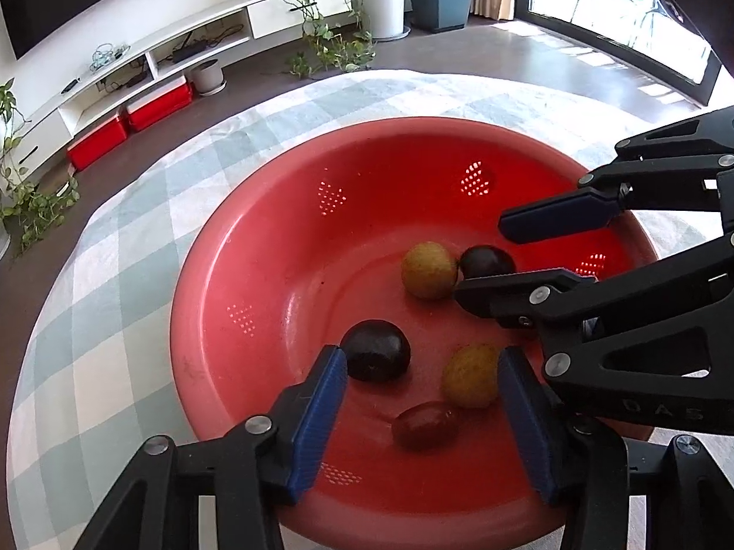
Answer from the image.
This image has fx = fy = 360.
Toward the red colander bowl @ [296, 259] in the image: is the dark round fruit @ [374, 346] moved up or down?
[A] down [B] up
B
Horizontally in the photo, is the path from the red colander bowl @ [296, 259] to the brownish-green fruit @ [430, 269] to the right or to the left?
[A] right [B] left
A
Toward the brownish-green fruit @ [430, 269], how far does the dark round fruit @ [374, 346] need to go in each camera direction: left/right, up/down, forward/back?
[A] left 23 mm, down 31 mm, forward 25 mm [B] left 23 mm, up 31 mm, forward 25 mm [C] right 23 mm, up 31 mm, forward 25 mm [D] right 23 mm, down 31 mm, forward 25 mm
C
Is a finger opening of 60 mm too small for the brownish-green fruit @ [430, 269]?
[A] Yes [B] No
B
